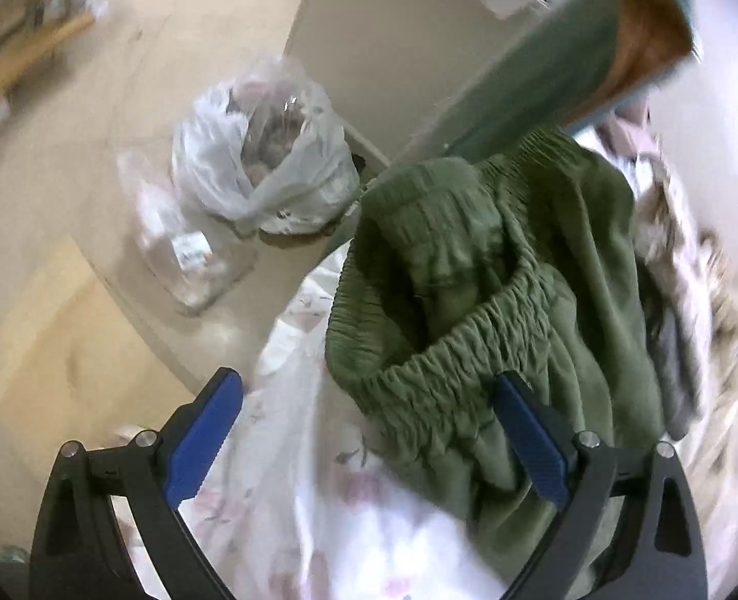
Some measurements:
the spot at pixel column 244, row 461 depth: 16 cm.
true distance the plastic bag seen at column 263, row 162 to the spot at pixel column 259, row 296: 24 cm.
range to the plastic bag seen at column 263, row 162: 47 cm.
the white floral bed sheet seen at column 309, row 448 distance from lens: 14 cm.
